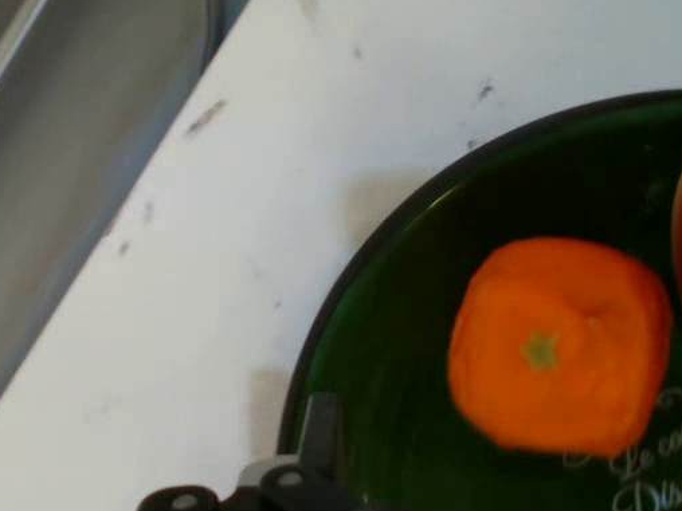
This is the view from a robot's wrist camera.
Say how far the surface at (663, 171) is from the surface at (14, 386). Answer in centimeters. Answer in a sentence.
The straight-line distance between the surface at (663, 171) and the surface at (14, 386) is 21.8 centimeters.
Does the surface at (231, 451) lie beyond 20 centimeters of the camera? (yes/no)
yes
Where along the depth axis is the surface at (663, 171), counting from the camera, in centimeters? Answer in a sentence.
From where the picture was taken, the surface at (663, 171) is about 21.6 centimeters away.
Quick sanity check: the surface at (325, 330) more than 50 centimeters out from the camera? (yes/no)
no
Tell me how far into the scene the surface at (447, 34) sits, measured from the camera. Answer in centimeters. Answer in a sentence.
The depth of the surface at (447, 34) is 24.7 centimeters.
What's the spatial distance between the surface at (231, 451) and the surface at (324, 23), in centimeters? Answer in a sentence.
The direct distance between the surface at (231, 451) and the surface at (324, 23) works out to 13.8 centimeters.
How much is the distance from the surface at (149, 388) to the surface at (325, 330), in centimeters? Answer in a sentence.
Taking depth into account, the surface at (149, 388) and the surface at (325, 330) are 6.8 centimeters apart.
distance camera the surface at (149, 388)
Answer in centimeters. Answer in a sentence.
Looking through the camera, the surface at (149, 388) is about 26.5 centimeters away.
